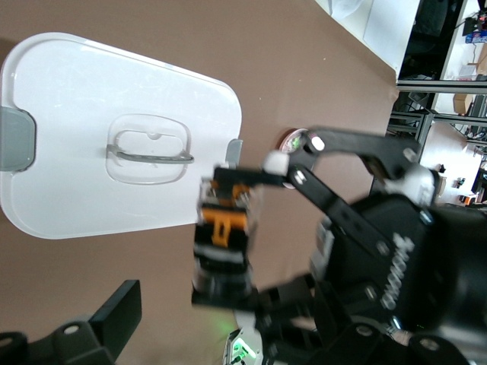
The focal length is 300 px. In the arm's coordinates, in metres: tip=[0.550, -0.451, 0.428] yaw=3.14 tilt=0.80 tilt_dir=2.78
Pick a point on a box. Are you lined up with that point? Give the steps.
Box: at (92, 191)
Where the gripper would land, going straight down: (214, 287)
Error right in the picture ≈ 0.015 m (as if seen from straight overhead; perspective puts the point's pixel left of the landing spot)
Error up in the picture ≈ -0.013 m (as if seen from straight overhead; perspective puts the point's pixel above the landing spot)
Picture right, in the arm's axes = (cos(yaw), sin(yaw)) = (cos(3.14), sin(3.14)) = (-1.000, 0.002)
Picture up, in the arm's axes = (-sin(yaw), cos(yaw)) = (-0.002, -1.000)
Move = error right × picture right + error up × picture up = 0.015 × (-1.000, 0.002) + (-0.013) × (-0.002, -1.000) = (-0.015, 0.013) m
New position = tip + move = (0.550, -0.451) + (-0.015, 0.013) = (0.535, -0.438) m
Length of the move = √((-0.015)² + 0.013²) = 0.01985 m
Lined up (within 0.02 m)? 0.01985 < 0.02, so yes
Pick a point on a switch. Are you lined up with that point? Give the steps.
Switch: at (222, 238)
Where the gripper would land, going straight down: (214, 287)
Error right in the picture ≈ 0.008 m
Error up in the picture ≈ 0.029 m
Picture right, in the arm's axes = (cos(yaw), sin(yaw)) = (cos(3.14), sin(3.14)) = (-1.000, 0.002)
Picture up, in the arm's axes = (-sin(yaw), cos(yaw)) = (-0.002, -1.000)
Move = error right × picture right + error up × picture up = 0.008 × (-1.000, 0.002) + 0.029 × (-0.002, -1.000) = (-0.008, -0.029) m
New position = tip + move = (0.550, -0.451) + (-0.008, -0.029) = (0.542, -0.480) m
Length of the move = √((-0.008)² + (-0.029)²) = 0.030 m
Lined up (within 0.02 m)? 0.030 ≥ 0.02, so no
